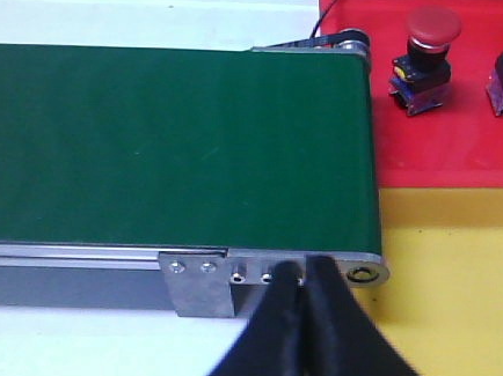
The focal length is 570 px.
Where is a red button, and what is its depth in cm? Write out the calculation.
Position in the image: (434, 26)
Opposite edges: (407, 26), (460, 26)
Size in pixels = 460 - 407 = 53 px
True size ~ 3.5 cm
Depth = focal length * true size / size in pixels = 570 * 3.5 / 53 = 37.6 cm
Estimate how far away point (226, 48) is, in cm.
48.4
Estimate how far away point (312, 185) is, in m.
0.304
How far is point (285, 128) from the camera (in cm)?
33.1
